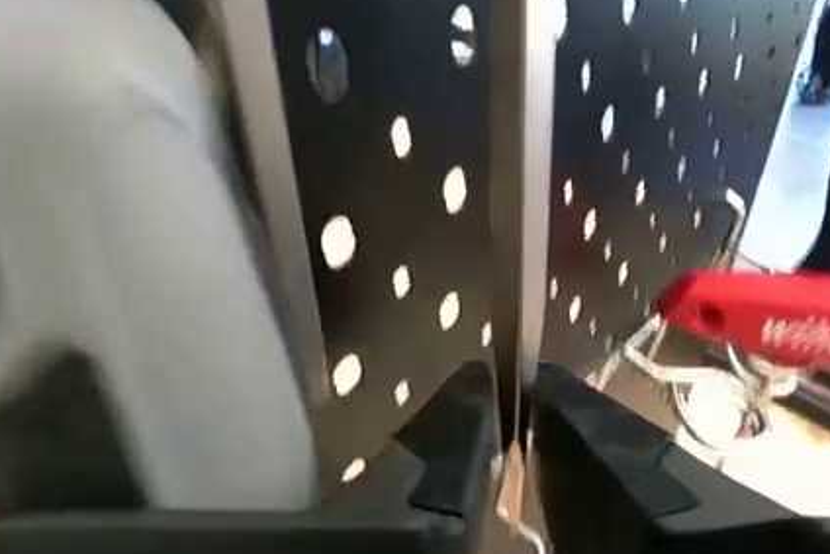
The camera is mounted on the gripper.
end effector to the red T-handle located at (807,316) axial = 0.055 meters
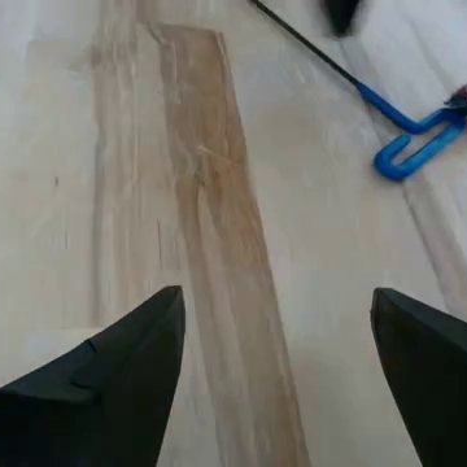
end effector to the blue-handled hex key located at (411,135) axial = 0.121 meters
